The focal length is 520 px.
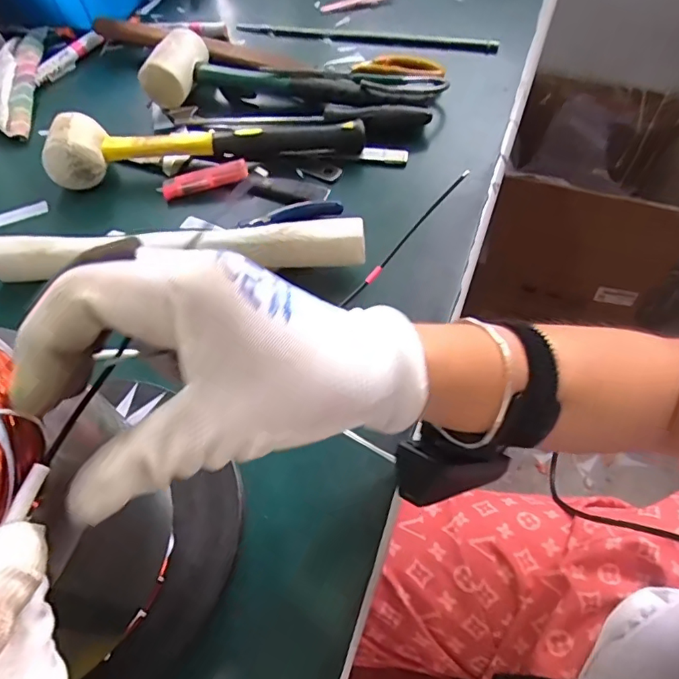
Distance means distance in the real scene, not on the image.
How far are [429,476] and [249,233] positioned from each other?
0.743 feet

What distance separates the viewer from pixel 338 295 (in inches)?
16.88

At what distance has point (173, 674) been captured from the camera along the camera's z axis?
276mm

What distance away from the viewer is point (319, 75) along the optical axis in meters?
0.533

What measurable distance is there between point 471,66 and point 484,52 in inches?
1.37

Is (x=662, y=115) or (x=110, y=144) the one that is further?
(x=662, y=115)

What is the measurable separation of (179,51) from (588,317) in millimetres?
971

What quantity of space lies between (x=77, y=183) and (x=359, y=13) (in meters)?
0.422

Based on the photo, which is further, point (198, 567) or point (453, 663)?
point (453, 663)

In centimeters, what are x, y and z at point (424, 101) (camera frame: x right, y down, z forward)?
(8.4, -23.3, 51.3)

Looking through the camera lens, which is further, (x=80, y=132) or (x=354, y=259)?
(x=80, y=132)

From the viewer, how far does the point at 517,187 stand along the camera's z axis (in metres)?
0.957

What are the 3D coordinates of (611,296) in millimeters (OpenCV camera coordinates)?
(559, -89, 1052)

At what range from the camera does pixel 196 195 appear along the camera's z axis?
0.488 meters

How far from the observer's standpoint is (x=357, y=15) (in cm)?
66.7

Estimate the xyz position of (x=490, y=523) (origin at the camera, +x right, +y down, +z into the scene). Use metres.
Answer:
(0.128, 0.156, 0.431)

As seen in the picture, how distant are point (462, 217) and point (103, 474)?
0.382m

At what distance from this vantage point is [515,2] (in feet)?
2.272

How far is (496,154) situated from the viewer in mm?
516

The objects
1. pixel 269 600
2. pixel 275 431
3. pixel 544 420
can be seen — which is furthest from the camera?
pixel 269 600

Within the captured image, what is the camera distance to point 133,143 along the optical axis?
48.0 centimetres

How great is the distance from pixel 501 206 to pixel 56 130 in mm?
784

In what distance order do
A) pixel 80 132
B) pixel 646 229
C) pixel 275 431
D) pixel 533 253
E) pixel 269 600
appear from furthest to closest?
pixel 533 253 → pixel 646 229 → pixel 80 132 → pixel 269 600 → pixel 275 431
